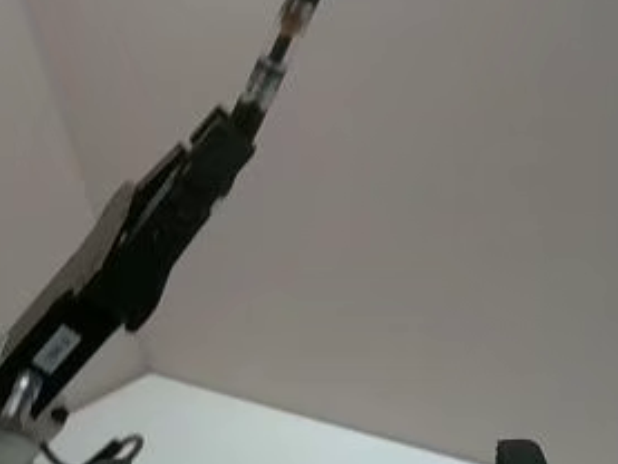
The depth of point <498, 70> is 0.520 m.
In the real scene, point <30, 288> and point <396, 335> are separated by 0.508 m, point to point.
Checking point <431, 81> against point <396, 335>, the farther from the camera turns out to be point <396, 335>.
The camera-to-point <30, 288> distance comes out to 1.010 m.
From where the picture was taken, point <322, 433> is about 0.775 m away.
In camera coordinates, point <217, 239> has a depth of 0.837 m.
